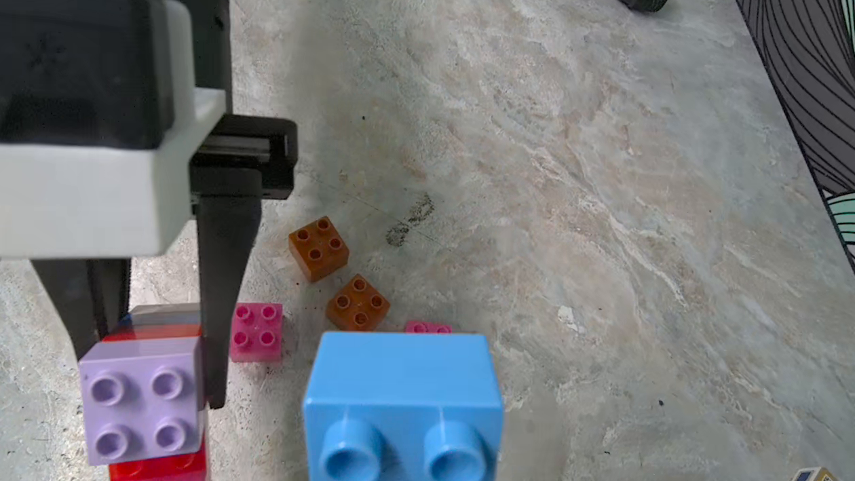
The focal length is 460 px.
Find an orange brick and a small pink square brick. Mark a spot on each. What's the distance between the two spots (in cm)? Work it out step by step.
Orange brick: at (318, 247), depth ≈ 31.7 cm
Small pink square brick: at (257, 332), depth ≈ 28.9 cm
Offset in the image plane ≈ 6.2 cm
Depth offset = 31.7 − 28.9 = 2.8 cm
Straight-line distance = √(offset in the image plane² + depth offset²) = √(6.2² + 2.8²) = 6.8 cm
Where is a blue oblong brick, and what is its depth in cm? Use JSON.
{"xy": [400, 400], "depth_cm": 7.7}
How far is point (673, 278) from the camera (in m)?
0.38
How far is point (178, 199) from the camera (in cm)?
10.2
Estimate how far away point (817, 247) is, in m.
0.43
